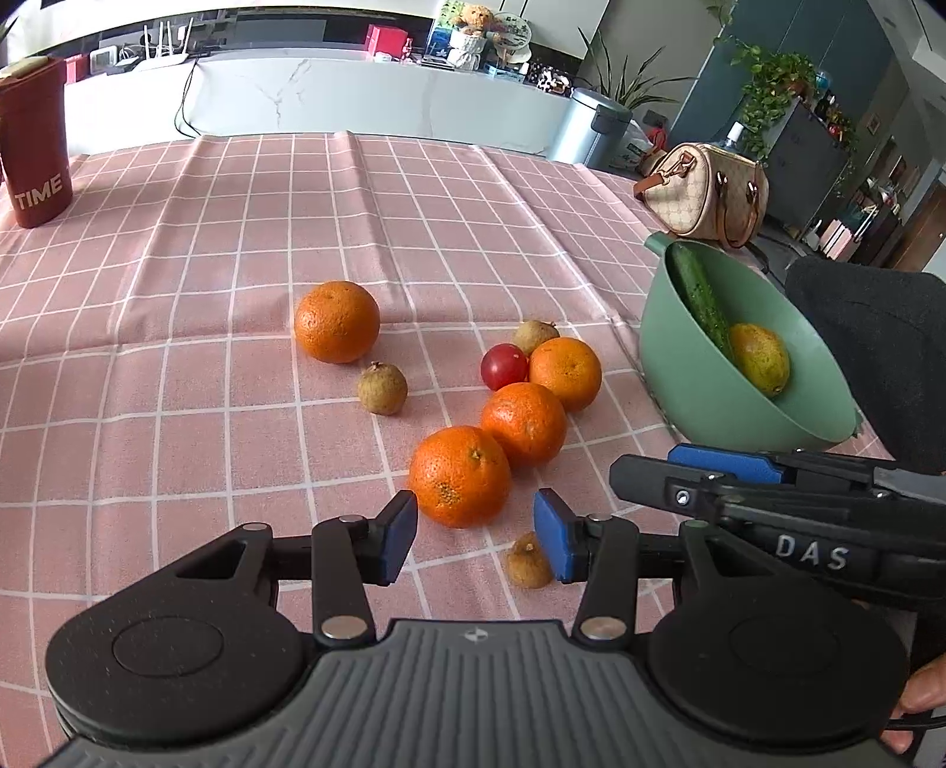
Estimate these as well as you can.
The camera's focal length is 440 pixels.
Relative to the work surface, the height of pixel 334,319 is 1.2 inches.
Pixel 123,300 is 0.0 inches above the work surface.
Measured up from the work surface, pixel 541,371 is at 1.0 inches.
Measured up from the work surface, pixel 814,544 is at 4.9 inches.
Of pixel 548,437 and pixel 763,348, pixel 548,437 is lower.
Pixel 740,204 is 3.0 inches above the work surface.
